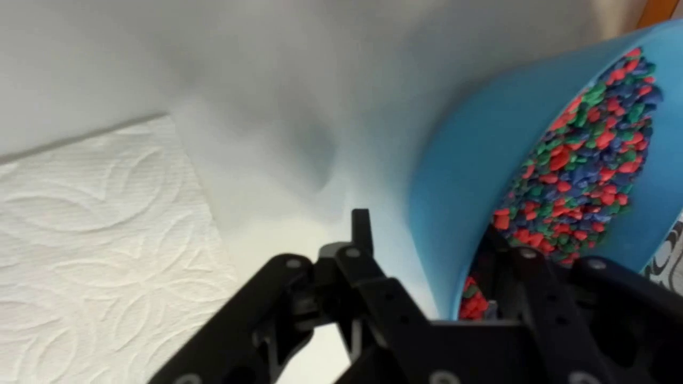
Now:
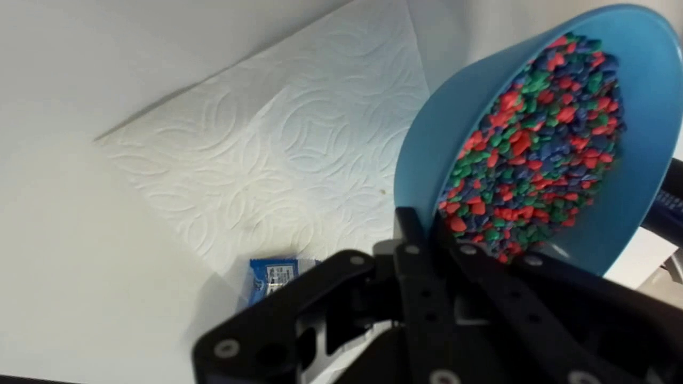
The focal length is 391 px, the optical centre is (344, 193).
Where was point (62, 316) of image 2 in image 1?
out of view
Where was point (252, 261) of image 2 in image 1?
out of view
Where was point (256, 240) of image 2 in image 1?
out of view
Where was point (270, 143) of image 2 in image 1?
out of view
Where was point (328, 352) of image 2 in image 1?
on the gripper
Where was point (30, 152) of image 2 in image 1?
out of view
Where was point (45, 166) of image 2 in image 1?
out of view
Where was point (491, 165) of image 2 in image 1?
moved
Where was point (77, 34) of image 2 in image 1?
out of view
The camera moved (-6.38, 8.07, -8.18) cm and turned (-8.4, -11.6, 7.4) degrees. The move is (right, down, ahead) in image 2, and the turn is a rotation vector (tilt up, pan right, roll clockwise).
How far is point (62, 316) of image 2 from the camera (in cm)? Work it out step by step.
Same point in image 1: out of view, so can't triangulate
Depth by eye ≈ 23.0 cm
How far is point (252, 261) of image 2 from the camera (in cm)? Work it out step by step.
Same point in image 1: out of view, so can't triangulate
Depth by eye ≈ 26.4 cm
